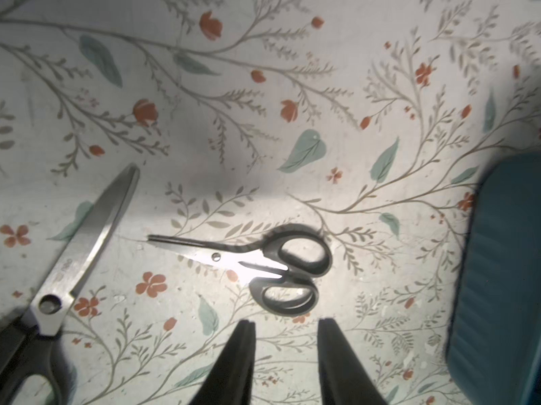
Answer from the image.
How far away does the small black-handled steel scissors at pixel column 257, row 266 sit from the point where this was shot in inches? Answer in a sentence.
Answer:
The small black-handled steel scissors at pixel column 257, row 266 are at a depth of 6.0 inches.
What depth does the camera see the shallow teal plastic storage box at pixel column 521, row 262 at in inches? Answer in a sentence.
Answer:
Relative to the camera, the shallow teal plastic storage box at pixel column 521, row 262 sits at a depth of 5.6 inches.
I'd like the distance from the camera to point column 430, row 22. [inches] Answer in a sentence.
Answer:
Looking through the camera, point column 430, row 22 is about 5.4 inches away.
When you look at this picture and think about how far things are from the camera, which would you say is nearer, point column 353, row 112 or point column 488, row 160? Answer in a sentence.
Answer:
Of point column 353, row 112 and point column 488, row 160, nearest the camera position is point column 353, row 112.
